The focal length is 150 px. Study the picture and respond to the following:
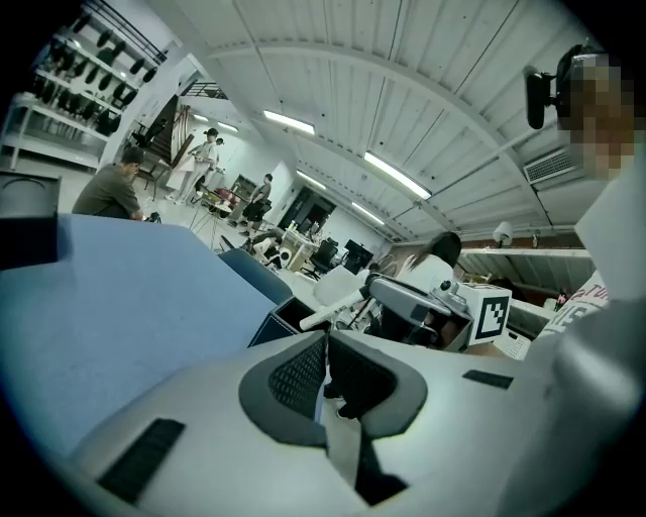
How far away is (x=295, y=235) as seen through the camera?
3.165 metres

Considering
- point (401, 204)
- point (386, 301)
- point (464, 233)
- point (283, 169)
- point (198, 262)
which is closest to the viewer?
point (386, 301)

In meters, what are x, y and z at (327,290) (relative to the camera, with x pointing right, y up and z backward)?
(0.038, -0.344, -1.534)

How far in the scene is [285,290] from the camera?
51.6cm

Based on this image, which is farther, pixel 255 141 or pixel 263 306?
pixel 255 141

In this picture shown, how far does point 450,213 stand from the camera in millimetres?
2391

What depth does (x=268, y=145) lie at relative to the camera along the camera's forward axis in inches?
159.82

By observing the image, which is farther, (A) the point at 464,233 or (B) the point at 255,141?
(B) the point at 255,141

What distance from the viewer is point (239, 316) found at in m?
0.292

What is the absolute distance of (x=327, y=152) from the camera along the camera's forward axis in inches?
127.39

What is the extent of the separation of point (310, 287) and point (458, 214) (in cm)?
294.9

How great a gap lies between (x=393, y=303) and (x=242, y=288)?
389mm

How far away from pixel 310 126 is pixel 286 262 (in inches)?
100.36

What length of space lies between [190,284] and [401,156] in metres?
2.910

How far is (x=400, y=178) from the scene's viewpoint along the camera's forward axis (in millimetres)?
2015

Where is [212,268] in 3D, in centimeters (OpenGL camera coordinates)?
(-31.7, -3.2, -37.7)

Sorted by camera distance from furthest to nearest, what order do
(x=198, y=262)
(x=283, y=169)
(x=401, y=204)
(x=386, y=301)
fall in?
(x=283, y=169), (x=401, y=204), (x=198, y=262), (x=386, y=301)

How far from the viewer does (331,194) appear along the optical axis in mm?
4362

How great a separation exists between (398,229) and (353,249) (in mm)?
1530

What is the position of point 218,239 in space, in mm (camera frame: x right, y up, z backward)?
(-1873, 302, -2388)

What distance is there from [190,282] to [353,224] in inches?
177.54

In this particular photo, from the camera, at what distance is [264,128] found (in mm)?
3388

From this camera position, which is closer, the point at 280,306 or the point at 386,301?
the point at 386,301
